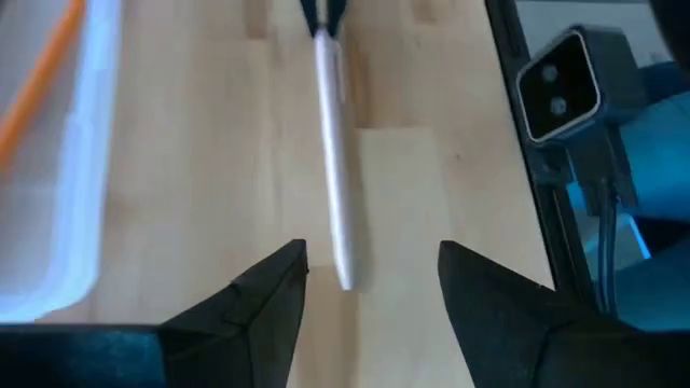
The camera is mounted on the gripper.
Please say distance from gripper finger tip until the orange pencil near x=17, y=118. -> Looks like 180mm.
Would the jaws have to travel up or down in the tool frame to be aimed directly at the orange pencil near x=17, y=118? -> The gripper should go up.
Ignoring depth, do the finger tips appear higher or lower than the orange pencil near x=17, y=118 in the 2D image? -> In the 2D image, the finger tips appear lower than the orange pencil near x=17, y=118.
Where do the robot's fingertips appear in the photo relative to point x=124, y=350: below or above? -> The robot's fingertips appear above point x=124, y=350 in the photo.
